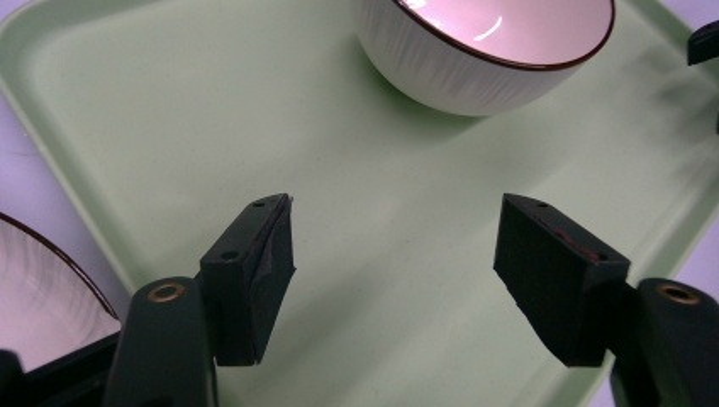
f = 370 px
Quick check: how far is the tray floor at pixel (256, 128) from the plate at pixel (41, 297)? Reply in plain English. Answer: The 3D distance between the tray floor at pixel (256, 128) and the plate at pixel (41, 297) comes to 98 millimetres.
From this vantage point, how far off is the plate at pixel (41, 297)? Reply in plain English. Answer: The distance between the lens and the plate at pixel (41, 297) is 115 millimetres.
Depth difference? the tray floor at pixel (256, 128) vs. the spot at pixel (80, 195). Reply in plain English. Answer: Relative to the spot at pixel (80, 195), the tray floor at pixel (256, 128) is further back by 34 millimetres.
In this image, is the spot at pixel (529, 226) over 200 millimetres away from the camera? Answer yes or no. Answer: no
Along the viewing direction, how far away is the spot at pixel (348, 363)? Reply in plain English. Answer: The spot at pixel (348, 363) has a depth from the camera of 138 millimetres.
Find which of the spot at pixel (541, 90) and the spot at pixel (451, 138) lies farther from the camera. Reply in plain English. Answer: Ranking the spot at pixel (541, 90) and the spot at pixel (451, 138) by depth, the farther comes out as the spot at pixel (451, 138).
